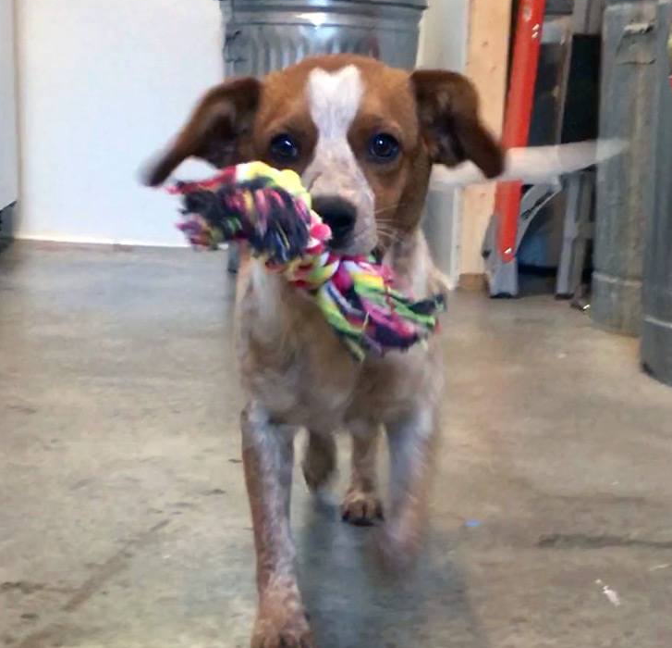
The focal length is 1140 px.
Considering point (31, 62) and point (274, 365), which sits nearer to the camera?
point (274, 365)

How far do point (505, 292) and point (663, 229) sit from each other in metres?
1.08

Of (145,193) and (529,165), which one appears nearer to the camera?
(529,165)

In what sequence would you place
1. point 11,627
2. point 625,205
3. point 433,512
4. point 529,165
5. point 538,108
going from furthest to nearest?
1. point 538,108
2. point 625,205
3. point 529,165
4. point 433,512
5. point 11,627

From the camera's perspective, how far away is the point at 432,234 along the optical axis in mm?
4552

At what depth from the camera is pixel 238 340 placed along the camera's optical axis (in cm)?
174

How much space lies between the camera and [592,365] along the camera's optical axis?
3.12 metres

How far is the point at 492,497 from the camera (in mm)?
2141

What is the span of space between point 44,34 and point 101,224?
838 millimetres

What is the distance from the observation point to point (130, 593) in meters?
1.72

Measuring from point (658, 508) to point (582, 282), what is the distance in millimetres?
1992

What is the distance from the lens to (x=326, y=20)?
155 inches

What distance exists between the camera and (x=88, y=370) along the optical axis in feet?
9.78

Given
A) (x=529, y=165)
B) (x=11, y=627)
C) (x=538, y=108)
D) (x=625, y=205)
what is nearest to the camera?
(x=11, y=627)

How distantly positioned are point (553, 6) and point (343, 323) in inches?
116

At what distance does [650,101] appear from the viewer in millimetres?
3422

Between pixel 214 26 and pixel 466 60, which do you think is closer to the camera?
pixel 466 60

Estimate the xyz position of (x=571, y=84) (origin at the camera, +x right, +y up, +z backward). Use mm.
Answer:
(859, 871, -4155)

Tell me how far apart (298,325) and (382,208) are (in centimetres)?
20

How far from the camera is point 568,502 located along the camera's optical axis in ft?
6.97

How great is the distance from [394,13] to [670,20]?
1.40m

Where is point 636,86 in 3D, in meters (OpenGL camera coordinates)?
(0.91, 0.72, -3.44)

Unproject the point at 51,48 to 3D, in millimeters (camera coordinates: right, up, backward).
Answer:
(-1220, 1178, -4898)
